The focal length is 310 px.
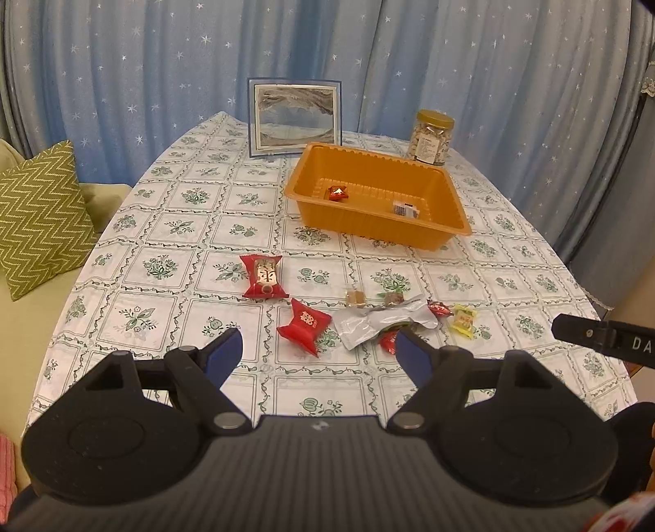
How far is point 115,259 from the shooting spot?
0.352 m

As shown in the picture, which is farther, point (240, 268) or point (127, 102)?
point (127, 102)

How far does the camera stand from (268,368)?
10.97 inches

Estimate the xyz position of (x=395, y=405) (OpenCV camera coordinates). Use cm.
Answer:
(7.2, 13.9, 26.0)

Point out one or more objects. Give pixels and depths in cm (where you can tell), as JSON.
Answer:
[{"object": "yellow candy", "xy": [463, 320], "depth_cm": 33.5}, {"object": "silver wrapper", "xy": [381, 323], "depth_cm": 31.0}, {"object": "gold lid", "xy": [435, 119], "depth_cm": 61.6}, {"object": "dark striped packet", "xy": [406, 210]}, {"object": "small red candy", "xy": [338, 193]}, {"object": "green zigzag cushion", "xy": [39, 213]}]

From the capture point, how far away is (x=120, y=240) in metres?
0.380

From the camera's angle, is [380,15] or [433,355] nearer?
[433,355]

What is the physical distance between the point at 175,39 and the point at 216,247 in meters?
0.730

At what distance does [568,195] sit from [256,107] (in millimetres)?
1356

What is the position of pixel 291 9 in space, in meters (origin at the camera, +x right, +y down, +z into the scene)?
(-0.078, -0.693, 0.636)

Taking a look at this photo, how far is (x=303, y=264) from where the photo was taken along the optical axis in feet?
1.298

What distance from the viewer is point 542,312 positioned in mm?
370

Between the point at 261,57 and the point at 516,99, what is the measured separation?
0.883 meters

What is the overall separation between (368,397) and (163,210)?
0.410m

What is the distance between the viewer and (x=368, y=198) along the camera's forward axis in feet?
1.776

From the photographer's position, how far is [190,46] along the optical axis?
0.672 metres

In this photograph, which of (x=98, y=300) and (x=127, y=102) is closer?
(x=98, y=300)

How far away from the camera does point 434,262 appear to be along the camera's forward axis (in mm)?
432
